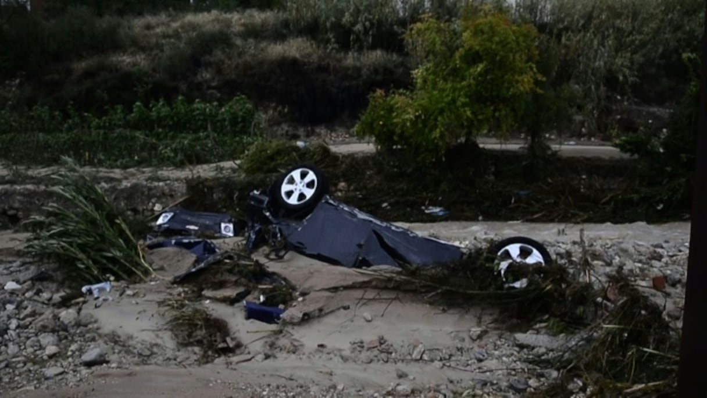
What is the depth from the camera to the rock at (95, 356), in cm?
657.8
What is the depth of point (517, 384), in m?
6.117
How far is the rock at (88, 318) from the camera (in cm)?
731.2
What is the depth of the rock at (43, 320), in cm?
717.2
